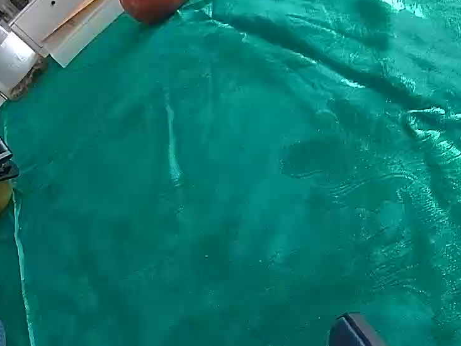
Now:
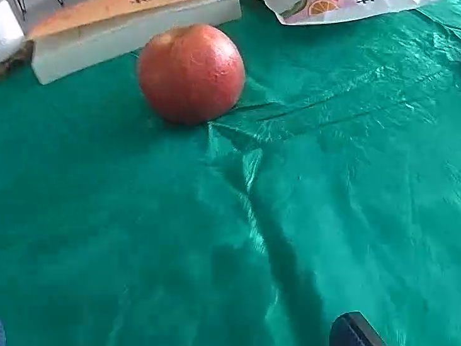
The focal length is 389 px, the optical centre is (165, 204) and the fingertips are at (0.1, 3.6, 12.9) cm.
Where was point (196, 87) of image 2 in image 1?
out of view
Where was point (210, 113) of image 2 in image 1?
[174, 4]
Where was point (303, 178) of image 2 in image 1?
out of view
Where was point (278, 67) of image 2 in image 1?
out of view
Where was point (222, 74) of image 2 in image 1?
out of view
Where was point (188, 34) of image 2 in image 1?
out of view
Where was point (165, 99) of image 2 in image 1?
[144, 10]
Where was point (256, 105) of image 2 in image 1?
out of view
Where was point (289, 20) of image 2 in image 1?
out of view
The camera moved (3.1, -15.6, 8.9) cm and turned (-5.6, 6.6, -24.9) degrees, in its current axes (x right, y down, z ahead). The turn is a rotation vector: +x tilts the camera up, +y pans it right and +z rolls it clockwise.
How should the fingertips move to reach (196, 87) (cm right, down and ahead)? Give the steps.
Same point in image 1: out of view, so can't triangulate
Depth: about 22.0 cm
Right of the camera: about 1.8 cm
Down from the camera: about -6.9 cm
Offset = (right, down, depth) - fingertips = (1.8, -6.9, 22.0) - (0.1, 3.6, 12.9) = (1.7, -10.5, 9.1) cm
Between the fingers? no
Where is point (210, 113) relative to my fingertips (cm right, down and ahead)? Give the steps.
Same point in image 1: (174, 4)
Lens distortion: too large to triangulate
Depth: about 23.5 cm
Right of the camera: about 2.8 cm
Down from the camera: about -5.7 cm
Offset = (right, down, depth) - fingertips = (2.8, -5.7, 23.5) - (0.1, 3.6, 12.9) = (2.7, -9.3, 10.6) cm
Between the fingers? no
